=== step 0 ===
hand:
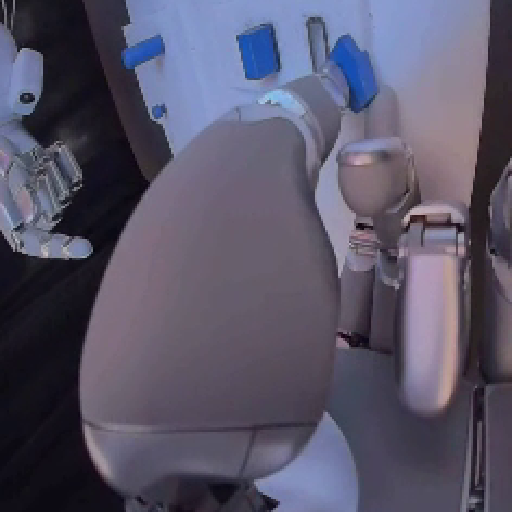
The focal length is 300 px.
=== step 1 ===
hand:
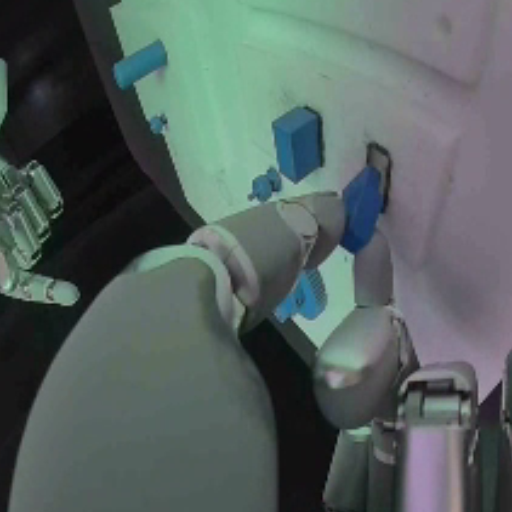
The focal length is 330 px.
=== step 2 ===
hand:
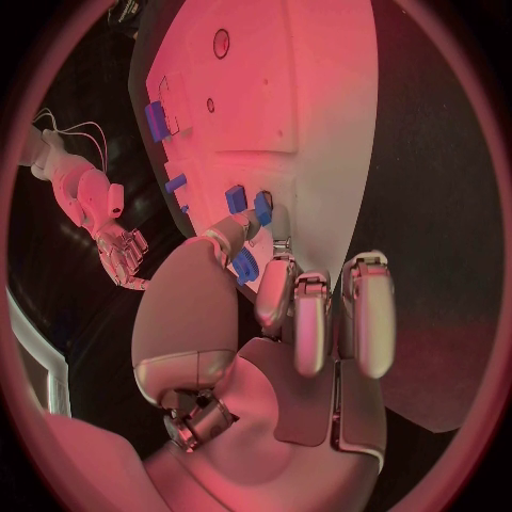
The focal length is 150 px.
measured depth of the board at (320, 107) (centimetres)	7
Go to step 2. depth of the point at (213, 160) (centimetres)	16
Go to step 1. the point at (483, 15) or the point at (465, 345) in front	point at (483, 15)
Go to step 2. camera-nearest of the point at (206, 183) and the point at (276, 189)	point at (276, 189)
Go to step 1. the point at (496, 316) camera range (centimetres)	10
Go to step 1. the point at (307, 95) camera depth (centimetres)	13
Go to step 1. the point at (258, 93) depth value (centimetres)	16
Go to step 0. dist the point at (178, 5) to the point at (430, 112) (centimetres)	21
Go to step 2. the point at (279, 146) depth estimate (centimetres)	9
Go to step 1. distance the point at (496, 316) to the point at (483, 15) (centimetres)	9
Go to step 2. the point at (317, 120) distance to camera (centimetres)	7
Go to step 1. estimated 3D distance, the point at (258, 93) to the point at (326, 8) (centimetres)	6
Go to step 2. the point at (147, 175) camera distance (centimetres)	80
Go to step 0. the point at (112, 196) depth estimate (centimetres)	115
